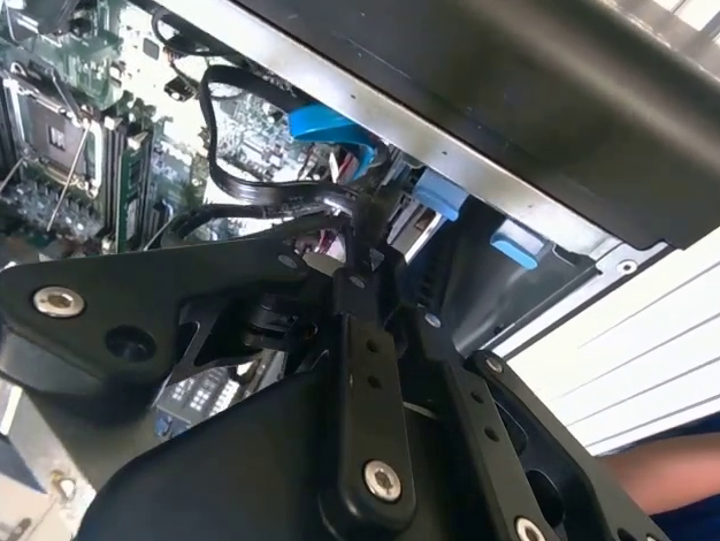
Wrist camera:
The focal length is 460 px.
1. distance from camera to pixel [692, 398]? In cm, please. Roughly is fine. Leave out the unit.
39
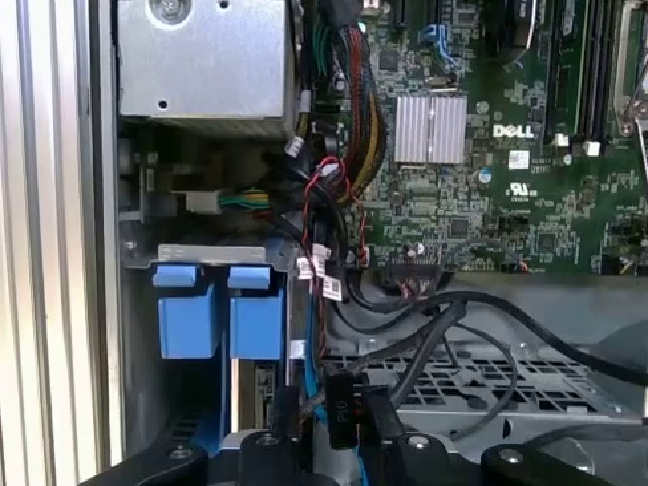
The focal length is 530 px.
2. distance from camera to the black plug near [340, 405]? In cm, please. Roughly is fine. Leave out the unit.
15
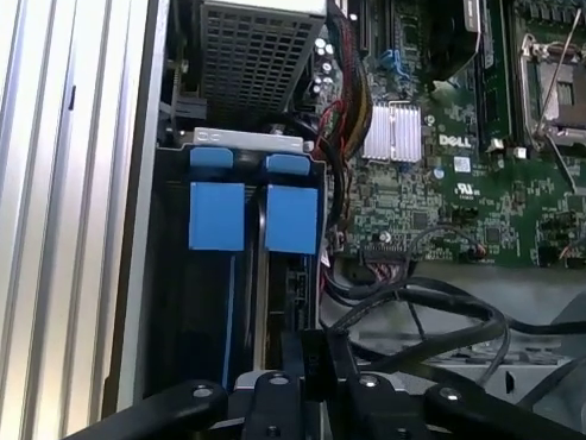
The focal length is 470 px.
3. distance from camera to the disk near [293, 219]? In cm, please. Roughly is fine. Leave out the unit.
18
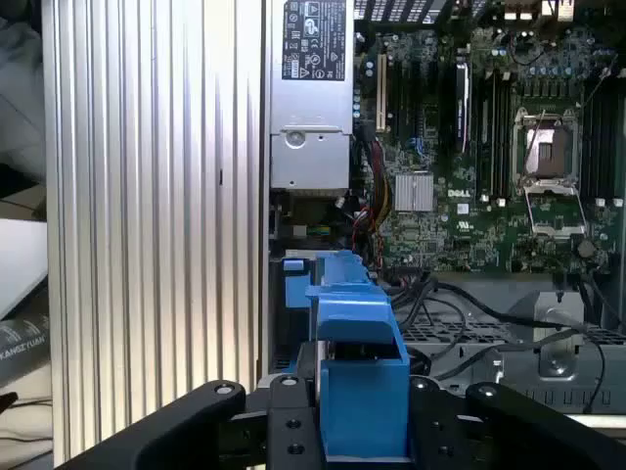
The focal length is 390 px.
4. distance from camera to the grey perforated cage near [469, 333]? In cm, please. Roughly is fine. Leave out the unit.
42
